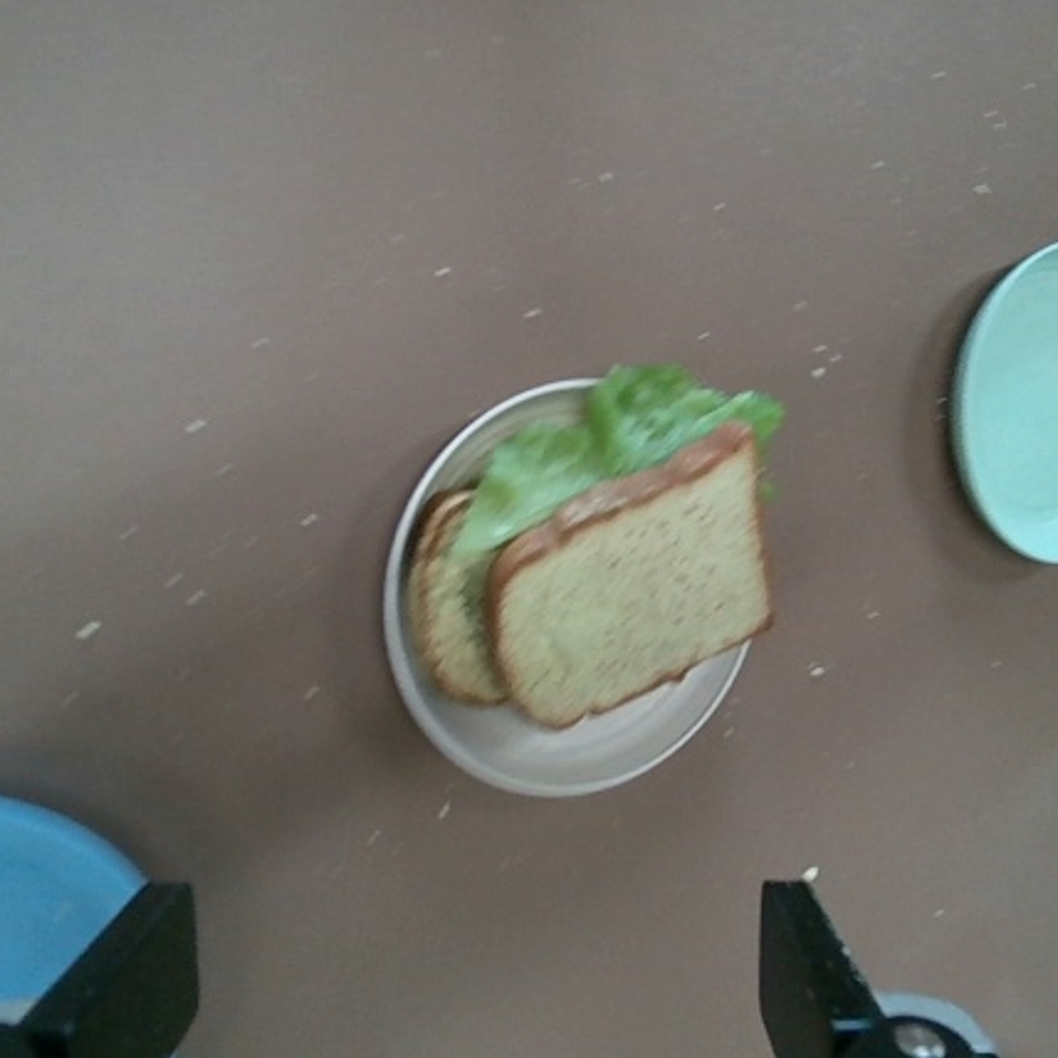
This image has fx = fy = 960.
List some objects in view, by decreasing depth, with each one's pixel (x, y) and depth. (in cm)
white plate: [500, 747]; 46.4 cm
green lettuce leaf: [636, 418]; 45.1 cm
bread slice: [636, 582]; 43.7 cm
bread slice: [443, 589]; 42.8 cm

